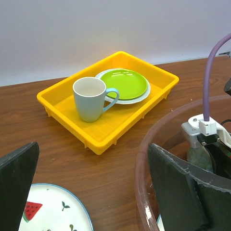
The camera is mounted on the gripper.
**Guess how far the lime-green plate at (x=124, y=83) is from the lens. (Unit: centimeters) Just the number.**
59.9

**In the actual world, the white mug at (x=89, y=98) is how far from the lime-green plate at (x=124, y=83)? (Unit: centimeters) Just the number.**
19.5

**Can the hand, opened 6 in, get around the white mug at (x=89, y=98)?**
yes

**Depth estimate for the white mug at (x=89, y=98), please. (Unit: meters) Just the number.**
0.446

